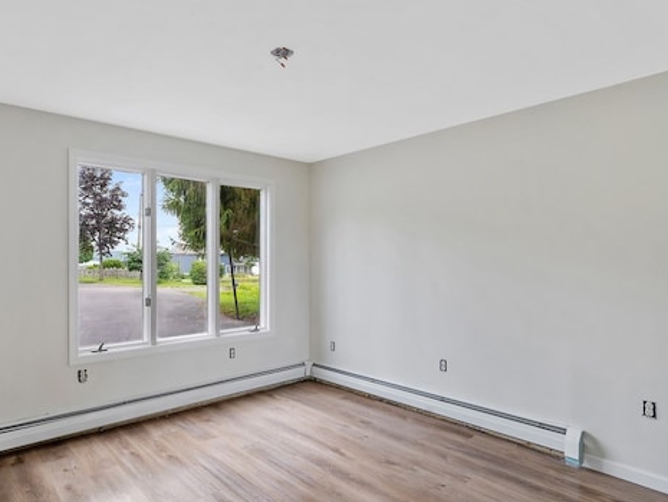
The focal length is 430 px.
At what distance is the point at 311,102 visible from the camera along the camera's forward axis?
10.6ft

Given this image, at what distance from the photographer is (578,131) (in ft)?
10.8

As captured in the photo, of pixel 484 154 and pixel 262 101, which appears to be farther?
pixel 484 154

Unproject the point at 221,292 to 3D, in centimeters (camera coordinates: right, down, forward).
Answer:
(-121, 45, 447)

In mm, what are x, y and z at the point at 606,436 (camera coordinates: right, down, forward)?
(1839, 1268, 3095)

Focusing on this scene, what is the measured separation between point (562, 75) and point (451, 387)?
2.60 metres

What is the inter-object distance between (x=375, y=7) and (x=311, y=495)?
2678 millimetres

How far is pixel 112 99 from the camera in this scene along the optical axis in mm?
2997

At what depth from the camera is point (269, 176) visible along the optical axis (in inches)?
191

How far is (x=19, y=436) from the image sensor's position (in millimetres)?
2917

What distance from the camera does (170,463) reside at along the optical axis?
9.35 ft

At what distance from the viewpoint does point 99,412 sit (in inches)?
132

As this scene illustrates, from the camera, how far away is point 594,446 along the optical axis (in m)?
3.14

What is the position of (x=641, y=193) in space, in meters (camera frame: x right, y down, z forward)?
(1.99, -0.37, 3.04)

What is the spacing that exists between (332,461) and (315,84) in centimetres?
262

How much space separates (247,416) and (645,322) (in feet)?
10.2

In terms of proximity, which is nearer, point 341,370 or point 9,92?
point 9,92

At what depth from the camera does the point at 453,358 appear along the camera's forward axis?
3954 mm

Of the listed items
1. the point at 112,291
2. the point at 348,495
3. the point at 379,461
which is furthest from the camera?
the point at 112,291

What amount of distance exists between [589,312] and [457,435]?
138 centimetres

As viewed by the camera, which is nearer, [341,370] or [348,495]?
[348,495]

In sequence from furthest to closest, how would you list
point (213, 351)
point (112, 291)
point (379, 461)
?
point (213, 351) → point (112, 291) → point (379, 461)

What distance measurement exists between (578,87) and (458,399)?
2.61m
